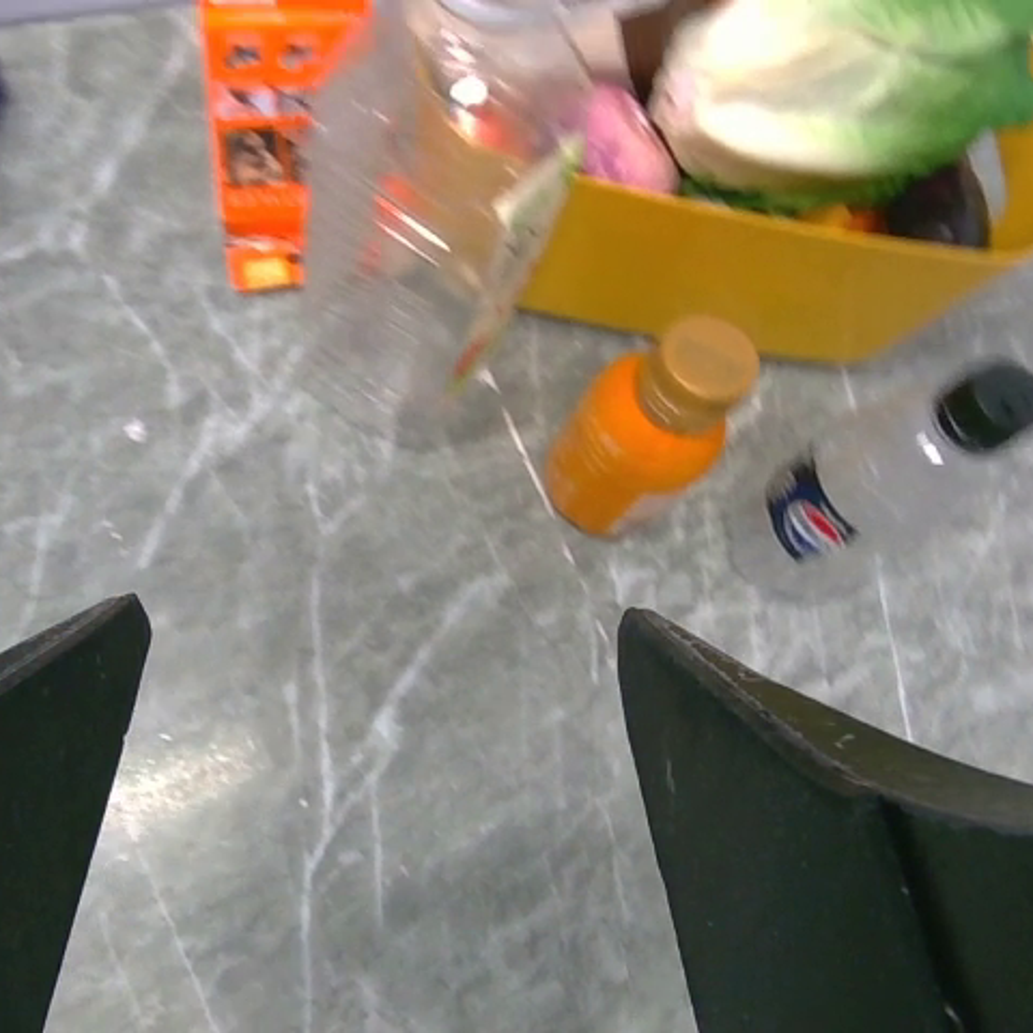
Of the black cap at (997, 399) and the bottle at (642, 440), the smaller one in real life is the black cap.
If the bottle were picked up and set down at the black cap at (997, 399), it would have traveled across the image to the right.
